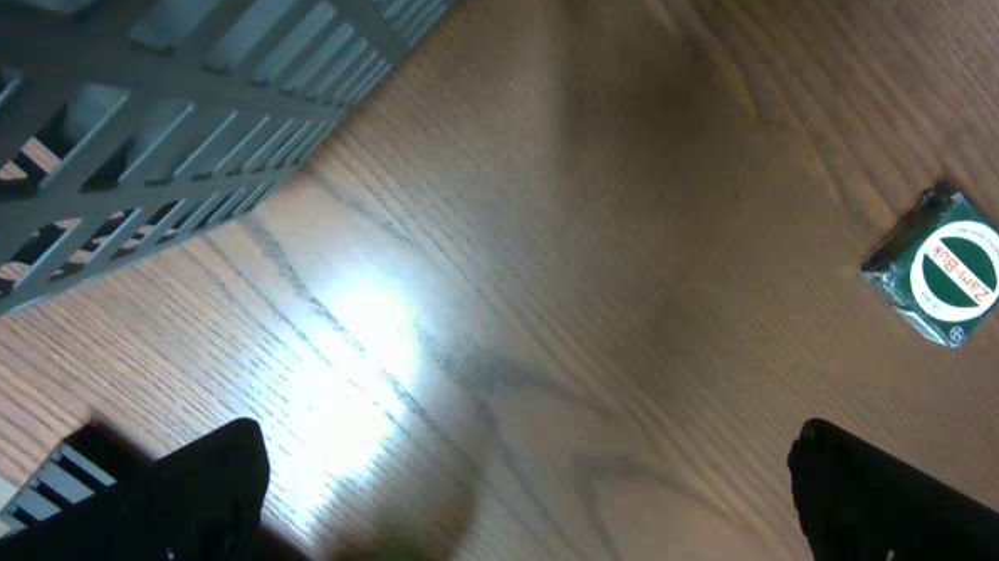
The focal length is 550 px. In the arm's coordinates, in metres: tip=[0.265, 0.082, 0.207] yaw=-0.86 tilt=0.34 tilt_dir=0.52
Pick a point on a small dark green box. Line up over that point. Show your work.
Small dark green box: pixel (944, 267)
Where the gripper would land: (497, 272)
Offset right in the image ≈ 0.246 m
Offset up in the image ≈ 0.008 m
Image right, in the arm's axes = (cos(yaw), sin(yaw)) = (cos(-0.86), sin(-0.86)) = (0.652, -0.758)
Image up, in the arm's axes = (-sin(yaw), cos(yaw)) = (0.758, 0.652)
Move = offset right · image right + offset up · image up = 0.246 · (0.652, -0.758) + 0.008 · (0.758, 0.652) = (0.166, -0.181) m
Goal = tip + move = (0.265, 0.082) + (0.166, -0.181) = (0.431, -0.099) m
Length of the move = √(0.166² + (-0.181)²) = 0.246 m
Lined up to begin with (within 0.02 m)? 0.246 ≥ 0.02, so no
